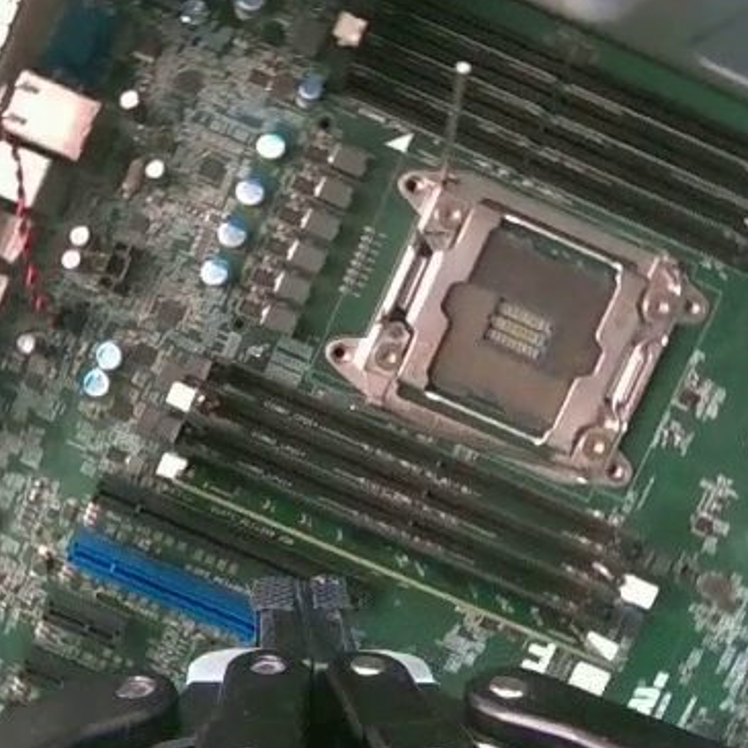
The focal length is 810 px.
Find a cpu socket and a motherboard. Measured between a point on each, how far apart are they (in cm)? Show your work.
Cpu socket: pixel (517, 339), depth: about 24.8 cm
Motherboard: pixel (435, 304), depth: about 24.4 cm
Difference across the image: about 2.8 cm
Depth difference = 24.8 - 24.4 = 0.4 cm
Total distance = sqrt(difference across the image^2 + depth difference^2) = sqrt(2.8^2 + 0.4^2) = 2.8 cm
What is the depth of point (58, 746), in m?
0.084
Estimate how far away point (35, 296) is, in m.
0.223
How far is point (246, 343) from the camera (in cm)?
25.1
